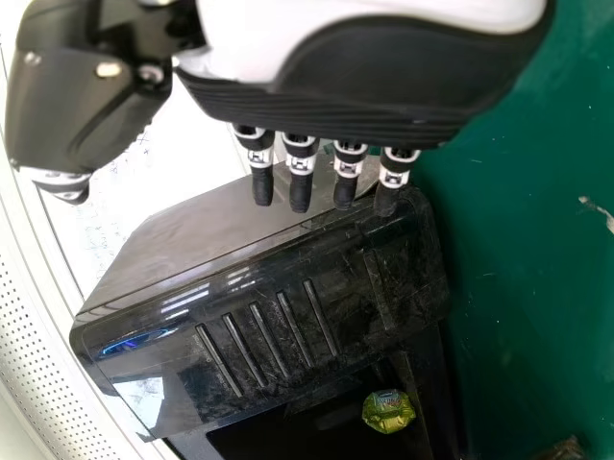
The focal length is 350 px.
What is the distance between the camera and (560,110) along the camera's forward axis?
0.12 meters

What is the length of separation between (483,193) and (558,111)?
3.18 inches

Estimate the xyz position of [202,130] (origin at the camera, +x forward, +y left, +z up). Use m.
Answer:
(0.734, 0.232, 0.217)

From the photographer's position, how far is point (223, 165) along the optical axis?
29.35 inches

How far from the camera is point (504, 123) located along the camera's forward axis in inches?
6.31

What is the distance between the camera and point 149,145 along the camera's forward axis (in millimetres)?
725

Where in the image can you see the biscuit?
(388, 414)

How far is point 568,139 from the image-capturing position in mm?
125

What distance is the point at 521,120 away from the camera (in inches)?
5.84

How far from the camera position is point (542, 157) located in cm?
14.4

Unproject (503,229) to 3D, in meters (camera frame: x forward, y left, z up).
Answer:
(0.193, -0.119, -0.001)

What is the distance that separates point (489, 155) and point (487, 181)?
1.8 cm

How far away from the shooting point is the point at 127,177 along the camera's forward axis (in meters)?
0.72
